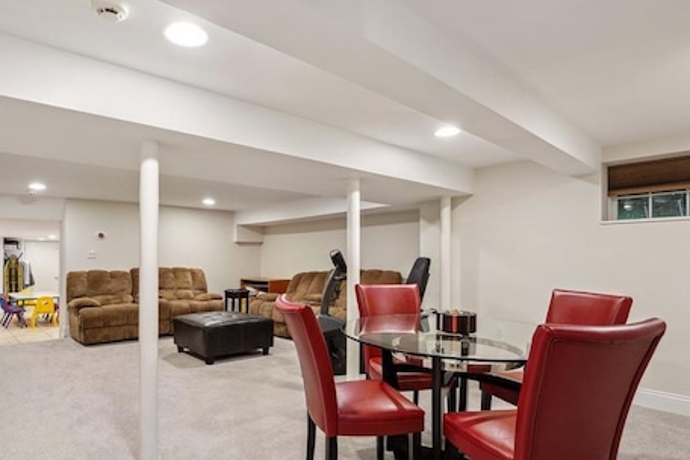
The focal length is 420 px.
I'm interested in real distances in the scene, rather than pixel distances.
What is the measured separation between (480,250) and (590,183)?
1178mm

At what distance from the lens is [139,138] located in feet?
7.91

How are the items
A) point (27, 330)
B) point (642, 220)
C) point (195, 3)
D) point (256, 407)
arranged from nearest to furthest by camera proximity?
point (195, 3) → point (256, 407) → point (642, 220) → point (27, 330)

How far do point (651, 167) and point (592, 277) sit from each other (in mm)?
1046

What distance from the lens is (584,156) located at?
3586 millimetres

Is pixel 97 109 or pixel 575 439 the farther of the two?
pixel 97 109

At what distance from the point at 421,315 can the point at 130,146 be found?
2428 millimetres

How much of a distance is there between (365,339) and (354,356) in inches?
65.1

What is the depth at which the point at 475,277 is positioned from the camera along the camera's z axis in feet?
15.6

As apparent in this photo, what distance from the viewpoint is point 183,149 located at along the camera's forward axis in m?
2.68

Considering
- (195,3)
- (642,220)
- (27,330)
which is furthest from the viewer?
(27,330)

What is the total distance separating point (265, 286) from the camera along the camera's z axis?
8.11m

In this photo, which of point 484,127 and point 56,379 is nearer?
point 484,127

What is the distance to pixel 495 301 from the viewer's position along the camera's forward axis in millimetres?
4583

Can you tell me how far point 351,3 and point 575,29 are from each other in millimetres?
1094

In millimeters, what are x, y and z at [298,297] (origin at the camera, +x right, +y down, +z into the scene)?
(-809, 1156, 7005)

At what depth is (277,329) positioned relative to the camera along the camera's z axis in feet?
20.8

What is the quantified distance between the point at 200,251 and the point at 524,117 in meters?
6.48

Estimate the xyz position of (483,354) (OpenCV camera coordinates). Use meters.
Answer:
(0.66, 0.61, 2.10)

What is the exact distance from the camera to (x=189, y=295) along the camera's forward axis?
269 inches

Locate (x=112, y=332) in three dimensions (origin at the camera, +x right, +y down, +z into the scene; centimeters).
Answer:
(-322, 142, 539)

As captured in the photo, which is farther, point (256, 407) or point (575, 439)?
point (256, 407)

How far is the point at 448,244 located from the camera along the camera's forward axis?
4910 millimetres
